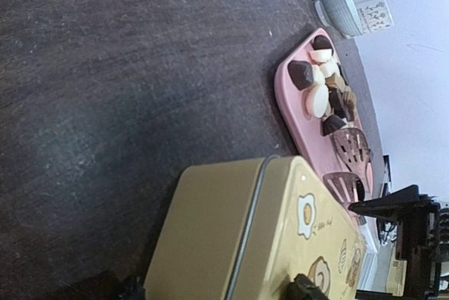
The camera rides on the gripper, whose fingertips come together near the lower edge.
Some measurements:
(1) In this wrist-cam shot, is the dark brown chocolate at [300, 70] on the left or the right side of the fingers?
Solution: right
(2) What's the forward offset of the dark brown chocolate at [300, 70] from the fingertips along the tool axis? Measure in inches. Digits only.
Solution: 7.1
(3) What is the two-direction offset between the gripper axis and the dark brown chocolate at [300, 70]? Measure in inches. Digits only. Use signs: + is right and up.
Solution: (3.2, 2.7)
